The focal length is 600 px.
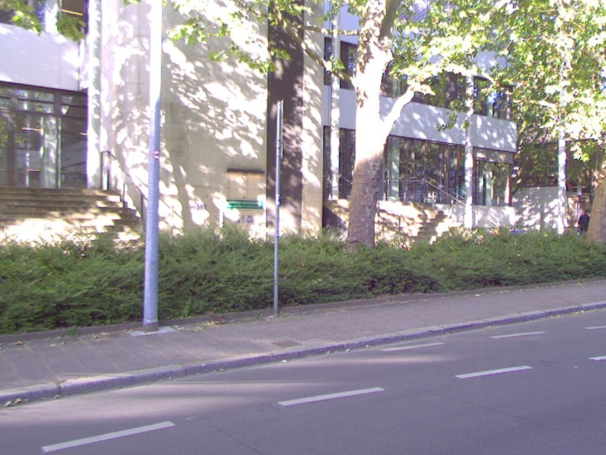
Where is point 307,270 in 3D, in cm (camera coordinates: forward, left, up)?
(1029, -9, -71)

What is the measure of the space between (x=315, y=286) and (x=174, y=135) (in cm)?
867

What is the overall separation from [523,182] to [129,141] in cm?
3409

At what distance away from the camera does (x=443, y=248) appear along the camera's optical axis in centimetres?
1327

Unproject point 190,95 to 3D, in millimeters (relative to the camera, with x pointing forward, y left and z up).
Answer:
(17278, 3140, 3599)

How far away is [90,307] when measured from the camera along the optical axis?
8084 millimetres

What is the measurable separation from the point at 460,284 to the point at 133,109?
10.2m

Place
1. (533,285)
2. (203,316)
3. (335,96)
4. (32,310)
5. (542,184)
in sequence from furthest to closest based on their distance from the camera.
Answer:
(542,184) > (335,96) > (533,285) > (203,316) > (32,310)

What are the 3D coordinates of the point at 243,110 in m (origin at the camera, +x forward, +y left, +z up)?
(18.21, 1.75, 3.37)

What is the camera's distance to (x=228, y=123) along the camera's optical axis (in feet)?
59.0

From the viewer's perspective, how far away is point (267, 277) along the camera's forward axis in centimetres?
961

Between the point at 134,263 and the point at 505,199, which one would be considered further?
the point at 505,199

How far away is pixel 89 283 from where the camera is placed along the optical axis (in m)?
8.29

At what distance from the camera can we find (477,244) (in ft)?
46.3

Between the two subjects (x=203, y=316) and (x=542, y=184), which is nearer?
(x=203, y=316)

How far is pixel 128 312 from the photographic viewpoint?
8.36m

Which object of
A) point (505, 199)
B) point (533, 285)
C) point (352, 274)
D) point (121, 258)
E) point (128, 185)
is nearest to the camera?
point (121, 258)

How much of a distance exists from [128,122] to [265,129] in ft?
13.1

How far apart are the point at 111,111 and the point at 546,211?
1325 inches

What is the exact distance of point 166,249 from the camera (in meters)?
10.2

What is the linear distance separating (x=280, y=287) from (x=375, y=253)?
2.31 m

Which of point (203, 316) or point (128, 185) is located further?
point (128, 185)

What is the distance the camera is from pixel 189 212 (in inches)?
683
